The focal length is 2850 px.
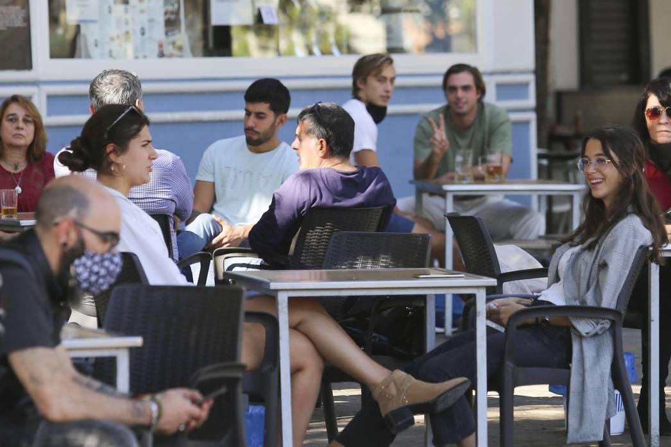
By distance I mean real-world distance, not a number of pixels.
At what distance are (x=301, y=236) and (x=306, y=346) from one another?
1820 mm

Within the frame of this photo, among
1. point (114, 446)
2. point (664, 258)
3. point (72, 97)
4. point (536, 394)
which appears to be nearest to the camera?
point (114, 446)

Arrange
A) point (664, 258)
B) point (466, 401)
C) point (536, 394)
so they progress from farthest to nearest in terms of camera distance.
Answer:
point (536, 394) → point (664, 258) → point (466, 401)

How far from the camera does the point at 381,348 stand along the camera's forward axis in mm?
11214

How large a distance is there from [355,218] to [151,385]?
3.68 meters

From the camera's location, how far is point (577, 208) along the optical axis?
18604 millimetres

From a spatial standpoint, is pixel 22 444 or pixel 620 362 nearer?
pixel 22 444

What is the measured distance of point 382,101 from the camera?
18.9 m

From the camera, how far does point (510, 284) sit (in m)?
12.6

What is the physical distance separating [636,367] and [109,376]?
7325 millimetres

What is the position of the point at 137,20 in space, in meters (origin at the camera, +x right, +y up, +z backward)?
(-1.43, 1.47, -20.65)

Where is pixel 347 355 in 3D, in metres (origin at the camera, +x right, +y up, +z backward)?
(0.04, -0.47, -10.13)

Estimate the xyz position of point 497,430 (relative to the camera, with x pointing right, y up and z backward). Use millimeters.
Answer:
(704, -900, -12387)

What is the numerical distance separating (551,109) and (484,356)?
75.6ft

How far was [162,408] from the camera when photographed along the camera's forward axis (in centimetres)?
733

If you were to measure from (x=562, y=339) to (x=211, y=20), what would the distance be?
11.3m

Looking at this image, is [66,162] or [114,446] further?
[66,162]

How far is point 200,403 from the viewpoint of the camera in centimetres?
754

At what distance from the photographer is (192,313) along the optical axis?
8.44 meters

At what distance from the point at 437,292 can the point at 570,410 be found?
827 mm

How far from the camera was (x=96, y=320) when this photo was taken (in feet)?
34.5

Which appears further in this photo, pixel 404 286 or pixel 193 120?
pixel 193 120

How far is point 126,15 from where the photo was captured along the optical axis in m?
20.6
